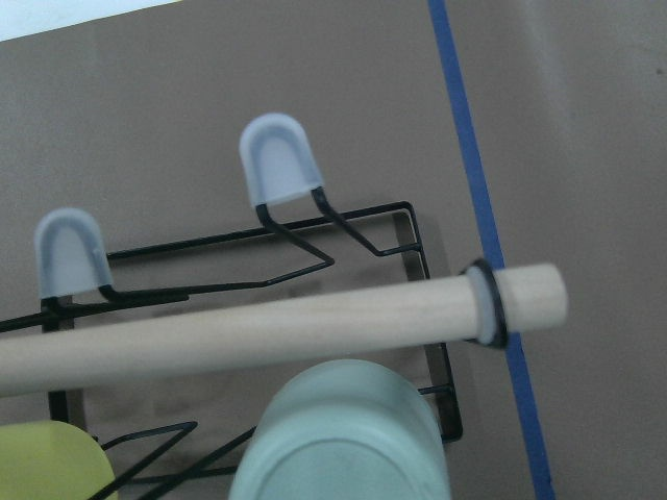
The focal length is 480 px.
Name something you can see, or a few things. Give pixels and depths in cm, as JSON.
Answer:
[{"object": "wooden dowel", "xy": [262, 322], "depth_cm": 10.7}]

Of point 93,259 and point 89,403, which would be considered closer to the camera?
point 93,259

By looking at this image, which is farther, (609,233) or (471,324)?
(609,233)

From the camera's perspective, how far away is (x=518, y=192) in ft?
0.930

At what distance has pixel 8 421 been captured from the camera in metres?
0.293

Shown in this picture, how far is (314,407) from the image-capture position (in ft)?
0.427

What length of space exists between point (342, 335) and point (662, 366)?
9.41 inches

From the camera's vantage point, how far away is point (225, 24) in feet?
1.061

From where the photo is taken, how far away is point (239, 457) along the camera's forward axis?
27.3 centimetres

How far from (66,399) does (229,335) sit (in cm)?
23.8

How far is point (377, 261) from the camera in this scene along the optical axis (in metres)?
0.285

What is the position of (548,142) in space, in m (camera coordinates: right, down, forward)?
(0.127, -0.065, 0.286)

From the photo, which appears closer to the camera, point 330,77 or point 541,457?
point 541,457

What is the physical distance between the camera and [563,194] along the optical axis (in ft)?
0.920

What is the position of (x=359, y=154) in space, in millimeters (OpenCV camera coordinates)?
(16, -60, 298)

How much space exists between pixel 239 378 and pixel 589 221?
22.1 centimetres

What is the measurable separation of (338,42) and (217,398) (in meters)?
0.234

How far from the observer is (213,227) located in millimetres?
301
